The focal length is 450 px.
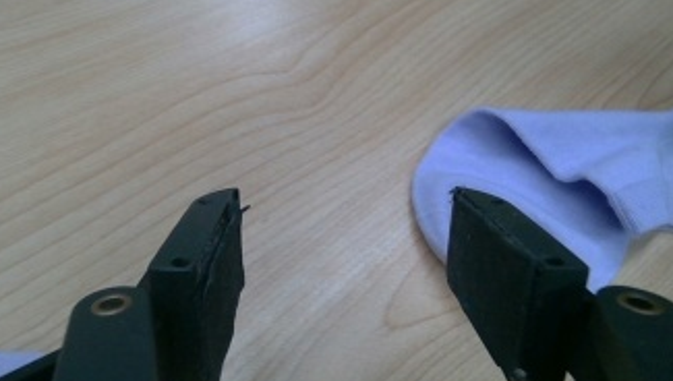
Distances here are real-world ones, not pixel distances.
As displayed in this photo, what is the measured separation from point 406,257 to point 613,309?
0.104 m

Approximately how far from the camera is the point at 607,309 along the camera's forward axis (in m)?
0.068

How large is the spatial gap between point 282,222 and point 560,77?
15.7cm

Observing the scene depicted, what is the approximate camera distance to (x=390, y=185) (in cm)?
18.7

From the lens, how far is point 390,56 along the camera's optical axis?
0.227 m

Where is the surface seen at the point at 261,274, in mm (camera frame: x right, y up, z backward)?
(-27, -30, -161)

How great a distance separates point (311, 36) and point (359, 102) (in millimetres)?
49

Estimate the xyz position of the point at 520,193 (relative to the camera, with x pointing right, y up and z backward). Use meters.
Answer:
(0.073, -0.001, -0.186)

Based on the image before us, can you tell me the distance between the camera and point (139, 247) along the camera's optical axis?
162mm

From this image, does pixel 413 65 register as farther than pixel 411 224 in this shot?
Yes

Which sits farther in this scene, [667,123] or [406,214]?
[667,123]

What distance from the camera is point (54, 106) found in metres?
0.192

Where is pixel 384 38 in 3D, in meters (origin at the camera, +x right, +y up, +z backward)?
(0.024, 0.078, -0.234)

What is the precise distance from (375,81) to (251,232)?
0.097 meters

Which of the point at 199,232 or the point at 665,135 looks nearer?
the point at 199,232

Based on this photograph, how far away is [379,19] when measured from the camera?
241 mm

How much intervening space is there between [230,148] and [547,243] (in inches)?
5.50

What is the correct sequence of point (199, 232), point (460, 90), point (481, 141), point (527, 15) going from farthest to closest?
1. point (527, 15)
2. point (460, 90)
3. point (481, 141)
4. point (199, 232)

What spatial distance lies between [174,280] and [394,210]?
122 millimetres

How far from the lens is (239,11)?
23.6 cm

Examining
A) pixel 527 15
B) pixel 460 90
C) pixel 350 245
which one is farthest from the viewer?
pixel 527 15

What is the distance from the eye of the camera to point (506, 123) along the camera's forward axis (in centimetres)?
18.9

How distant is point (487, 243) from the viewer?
0.088 metres
